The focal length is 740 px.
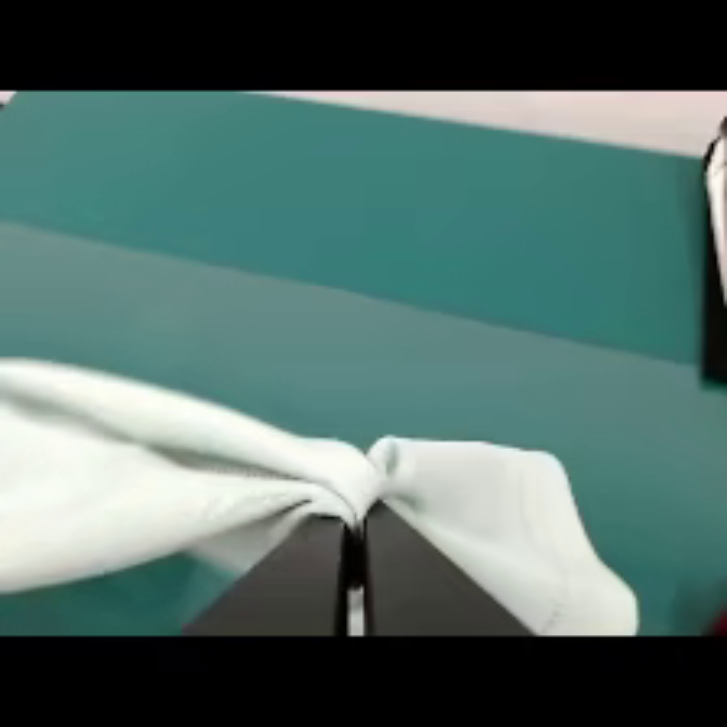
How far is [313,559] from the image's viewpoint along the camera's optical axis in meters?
0.129

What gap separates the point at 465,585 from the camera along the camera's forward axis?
0.121m

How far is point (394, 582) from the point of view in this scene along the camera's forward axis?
126 millimetres

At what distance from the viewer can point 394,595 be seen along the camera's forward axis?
4.75 inches

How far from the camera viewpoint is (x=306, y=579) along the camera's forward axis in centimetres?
12.1

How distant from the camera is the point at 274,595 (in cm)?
11.5

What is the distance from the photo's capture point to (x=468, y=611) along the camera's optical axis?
11.2cm

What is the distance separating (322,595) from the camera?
0.115 metres

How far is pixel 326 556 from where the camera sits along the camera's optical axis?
0.431 ft

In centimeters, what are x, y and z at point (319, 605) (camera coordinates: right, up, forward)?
(0.1, -3.0, 11.2)
